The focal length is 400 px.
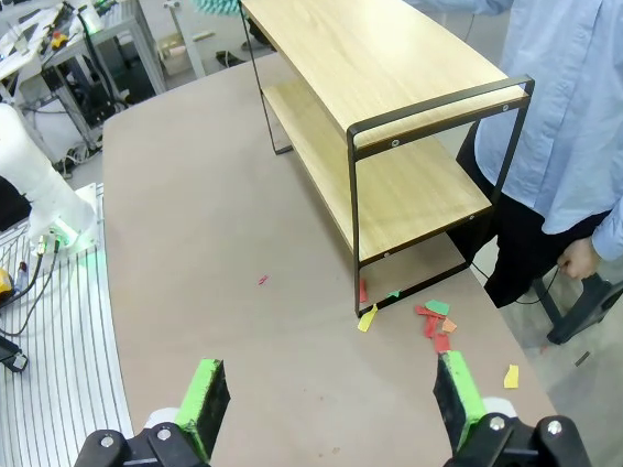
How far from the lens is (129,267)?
698 millimetres

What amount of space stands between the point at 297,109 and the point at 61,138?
2.323 m

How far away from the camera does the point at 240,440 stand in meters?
0.504

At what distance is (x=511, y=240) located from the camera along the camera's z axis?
29.80 inches

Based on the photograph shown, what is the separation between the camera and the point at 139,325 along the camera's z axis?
62.4 centimetres

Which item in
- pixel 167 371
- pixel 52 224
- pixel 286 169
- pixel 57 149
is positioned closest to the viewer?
pixel 167 371

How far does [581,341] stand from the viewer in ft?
4.236

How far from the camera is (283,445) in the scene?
0.495 m

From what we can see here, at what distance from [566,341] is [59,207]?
1.716 metres

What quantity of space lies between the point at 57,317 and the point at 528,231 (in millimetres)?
1065

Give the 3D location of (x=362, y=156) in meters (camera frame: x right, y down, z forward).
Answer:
(0.043, -0.065, 0.329)

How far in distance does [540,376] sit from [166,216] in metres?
1.375

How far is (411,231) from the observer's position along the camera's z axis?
47.9 cm

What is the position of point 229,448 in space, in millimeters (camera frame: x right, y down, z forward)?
(-116, 304, 497)

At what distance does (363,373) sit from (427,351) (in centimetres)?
10.0

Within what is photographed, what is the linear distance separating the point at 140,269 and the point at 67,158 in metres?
2.131

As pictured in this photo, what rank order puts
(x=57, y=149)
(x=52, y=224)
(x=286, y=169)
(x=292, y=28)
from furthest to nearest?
(x=57, y=149), (x=52, y=224), (x=286, y=169), (x=292, y=28)

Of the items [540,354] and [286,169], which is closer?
[286,169]

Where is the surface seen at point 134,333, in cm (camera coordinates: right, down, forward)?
(-30.2, 16.9, 61.7)

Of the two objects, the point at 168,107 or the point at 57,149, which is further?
the point at 57,149

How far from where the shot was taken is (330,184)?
1.760 feet

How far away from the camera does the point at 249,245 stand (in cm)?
69.4
